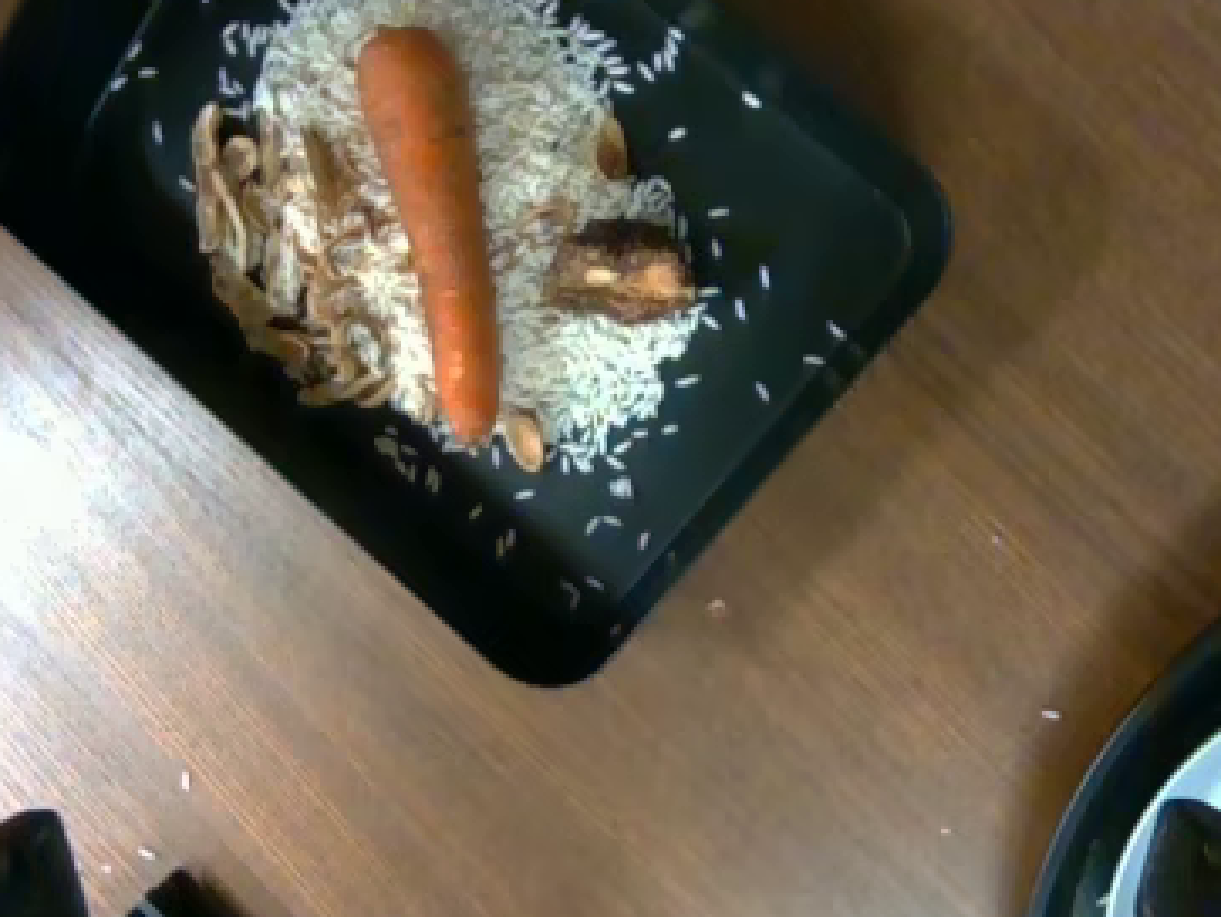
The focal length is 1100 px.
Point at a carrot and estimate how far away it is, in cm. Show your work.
Pixel: (409, 82)
Edges: (396, 28), (498, 413)
Size in pixels = sqrt((498 - 396)^2 + (413 - 28)^2) = 398 px
True size ≈ 11.7 cm
Distance from the camera = focal length * true size / size in pixels = 1100 * 11.7 / 398 = 32.3 cm
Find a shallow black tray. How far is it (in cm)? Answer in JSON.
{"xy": [112, 55], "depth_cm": 36.9}
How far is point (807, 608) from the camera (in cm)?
34.8
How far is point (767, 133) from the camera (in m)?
0.324
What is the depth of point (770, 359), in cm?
33.6
